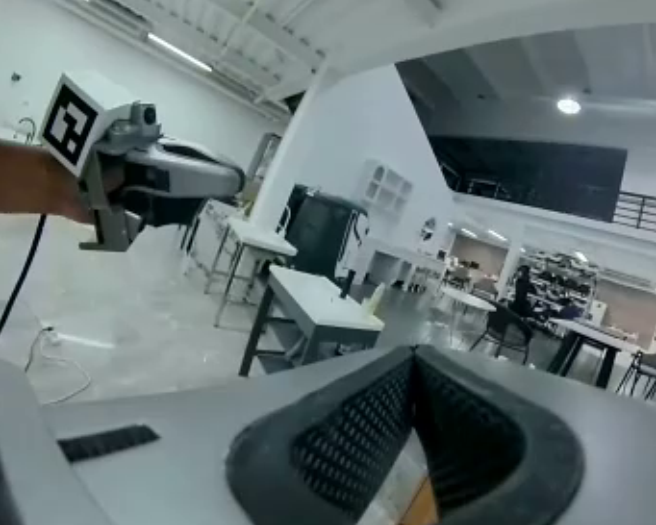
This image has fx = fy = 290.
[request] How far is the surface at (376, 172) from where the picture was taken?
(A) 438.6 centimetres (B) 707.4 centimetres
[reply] A
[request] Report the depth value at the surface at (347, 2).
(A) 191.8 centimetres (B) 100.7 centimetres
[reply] A
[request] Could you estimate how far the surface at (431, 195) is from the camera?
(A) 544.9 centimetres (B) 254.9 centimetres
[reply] A
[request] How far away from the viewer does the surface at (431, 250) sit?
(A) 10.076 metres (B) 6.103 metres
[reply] B
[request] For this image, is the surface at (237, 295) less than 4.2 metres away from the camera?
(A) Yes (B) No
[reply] A
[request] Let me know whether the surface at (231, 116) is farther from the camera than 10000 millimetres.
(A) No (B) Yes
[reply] A
